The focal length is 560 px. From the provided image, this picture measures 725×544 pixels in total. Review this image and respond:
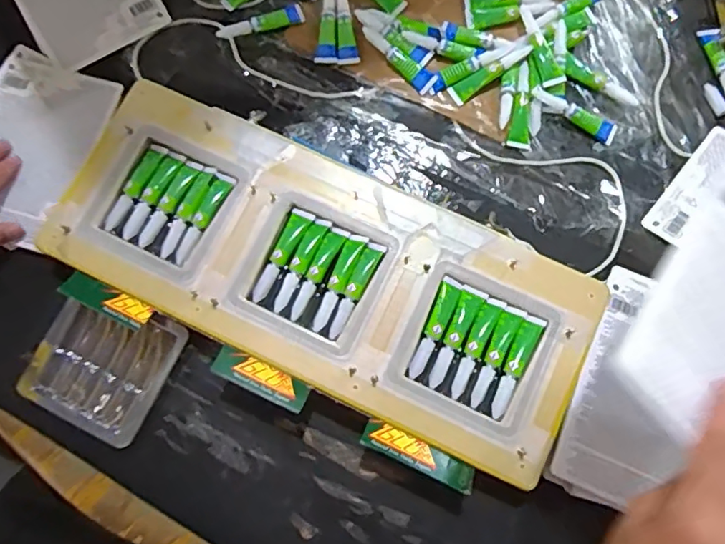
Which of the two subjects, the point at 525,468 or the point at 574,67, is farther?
the point at 574,67

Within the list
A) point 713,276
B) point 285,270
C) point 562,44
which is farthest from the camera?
point 562,44

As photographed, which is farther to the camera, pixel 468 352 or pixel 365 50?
pixel 365 50

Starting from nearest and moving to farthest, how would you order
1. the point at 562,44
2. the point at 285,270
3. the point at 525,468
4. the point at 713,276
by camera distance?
the point at 713,276 < the point at 525,468 < the point at 285,270 < the point at 562,44

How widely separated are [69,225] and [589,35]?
19.05 inches

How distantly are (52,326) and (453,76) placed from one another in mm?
404

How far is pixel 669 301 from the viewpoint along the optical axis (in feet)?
0.954

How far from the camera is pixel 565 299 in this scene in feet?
1.402

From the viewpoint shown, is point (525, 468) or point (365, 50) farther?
point (365, 50)

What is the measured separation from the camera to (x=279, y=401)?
411 millimetres

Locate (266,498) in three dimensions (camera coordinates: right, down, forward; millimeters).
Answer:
(-75, 175, 431)

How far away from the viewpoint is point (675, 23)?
20.65 inches

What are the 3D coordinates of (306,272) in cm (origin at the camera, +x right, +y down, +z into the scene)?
(-4.4, 0.0, 43.9)

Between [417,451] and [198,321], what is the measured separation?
191mm

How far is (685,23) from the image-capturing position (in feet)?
1.726

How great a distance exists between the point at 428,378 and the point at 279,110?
27.7 cm

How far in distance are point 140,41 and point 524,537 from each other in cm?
54.1

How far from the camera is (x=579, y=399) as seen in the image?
417mm

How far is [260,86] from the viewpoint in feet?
1.692

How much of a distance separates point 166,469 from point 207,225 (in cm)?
19.6

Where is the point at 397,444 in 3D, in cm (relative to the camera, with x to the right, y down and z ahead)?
(2.6, 12.5, 40.3)

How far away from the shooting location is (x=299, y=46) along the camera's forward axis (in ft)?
1.712

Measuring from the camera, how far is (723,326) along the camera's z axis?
11.98 inches
